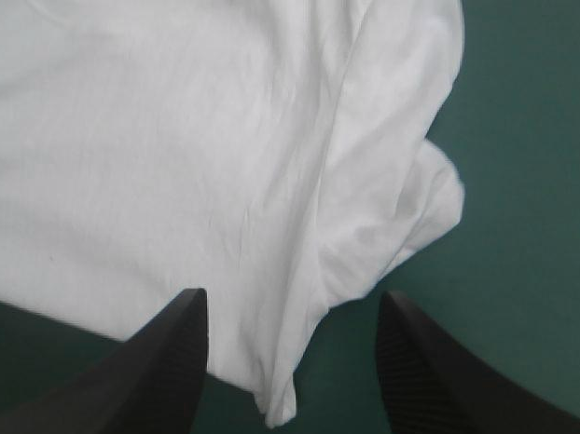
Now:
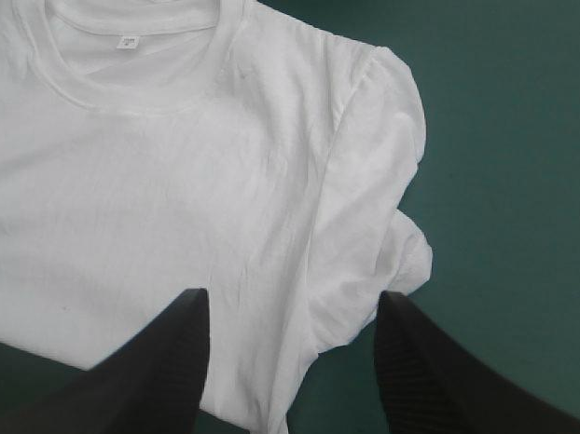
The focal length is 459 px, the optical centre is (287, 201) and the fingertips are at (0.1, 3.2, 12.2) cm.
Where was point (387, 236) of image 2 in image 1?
[411, 171]
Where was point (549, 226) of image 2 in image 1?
out of view
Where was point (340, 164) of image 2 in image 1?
[358, 84]
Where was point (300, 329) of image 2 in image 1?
[309, 280]
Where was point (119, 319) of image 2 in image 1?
[111, 271]
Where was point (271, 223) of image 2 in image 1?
[277, 158]
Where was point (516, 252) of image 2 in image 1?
[565, 189]
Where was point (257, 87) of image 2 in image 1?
out of view
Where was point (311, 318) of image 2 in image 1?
[321, 269]
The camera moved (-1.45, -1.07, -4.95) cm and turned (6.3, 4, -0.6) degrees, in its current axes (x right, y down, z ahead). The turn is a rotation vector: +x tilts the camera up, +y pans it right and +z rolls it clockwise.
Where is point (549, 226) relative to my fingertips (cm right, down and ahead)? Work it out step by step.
Same point in image 1: out of view, so can't triangulate
Depth ≈ 30.2 cm
Right of the camera ≈ 17.0 cm
Down from the camera ≈ 1.6 cm
From the fingertips = (right, down, depth) - fingertips = (17.0, 1.6, 30.2) - (0.1, 3.2, 12.2) = (16.9, -1.6, 18.0) cm
Between the fingers? no
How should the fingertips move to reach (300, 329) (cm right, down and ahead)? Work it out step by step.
Same point in image 1: (309, 280)
Lens distortion: small
Corrected for the turn = (309, 280) rotated by (-6.3, -4, 0.6) degrees = (276, 333)
Parallax in x = 276 - 300 = -24 px
Pixels from centre = 276 - 287 = -11 px
Depth = (focal length × move right - pixels from centre × move ahead) / parallax = (459 × (-1.45) - (-11) × (-4.95)) / (-24) = (-665.55 - 54.45) / (-24) = -720 / (-24) = 30.0 cm
Right of the camera = (x - centre x) × depth / focal length = (300 - 287) × 30.0 / 459 = 0.8 cm
Down from the camera = (y - centre y) × depth / focal length = (329 - 201) × 30.0 / 459 = 8.4 cm
From the fingertips = (right, down, depth) - fingertips = (0.8, 8.4, 30.0) - (0.1, 3.2, 12.2) = (0.7, 5.2, 17.8) cm
Between the fingers? no
